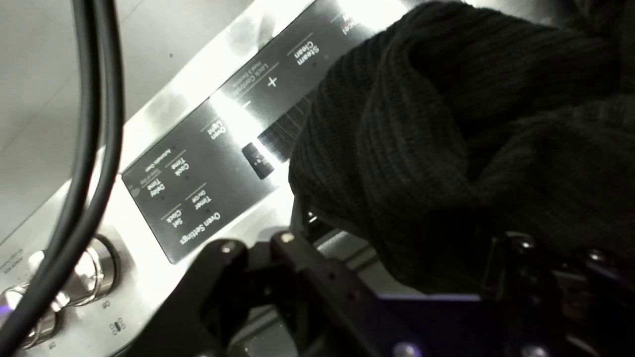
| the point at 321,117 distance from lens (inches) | 5.9 |
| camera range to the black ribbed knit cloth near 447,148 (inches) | 4.8 |
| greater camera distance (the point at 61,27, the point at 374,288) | point at 61,27 |
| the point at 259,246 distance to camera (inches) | 4.9 |
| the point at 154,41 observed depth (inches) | 44.3 |
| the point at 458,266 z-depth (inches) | 5.6 |
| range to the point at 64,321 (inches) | 11.5 |
